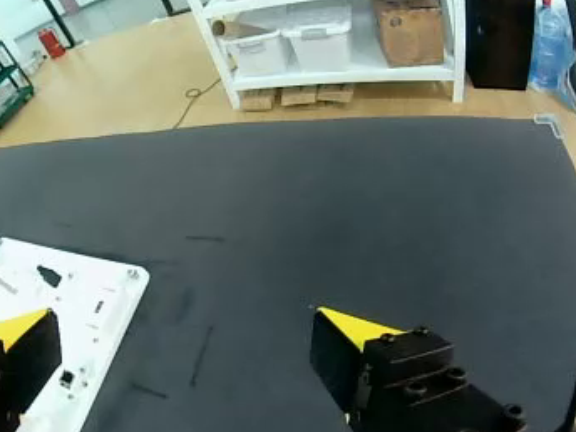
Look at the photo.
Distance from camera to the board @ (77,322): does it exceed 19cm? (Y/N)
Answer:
Y
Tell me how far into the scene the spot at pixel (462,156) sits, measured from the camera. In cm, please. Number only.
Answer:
35.0
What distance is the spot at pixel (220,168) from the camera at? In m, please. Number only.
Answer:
0.412
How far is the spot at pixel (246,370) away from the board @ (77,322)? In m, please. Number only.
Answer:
0.189
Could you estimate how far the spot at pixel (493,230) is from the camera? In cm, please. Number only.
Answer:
29.2
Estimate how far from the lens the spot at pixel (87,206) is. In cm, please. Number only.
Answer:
41.9
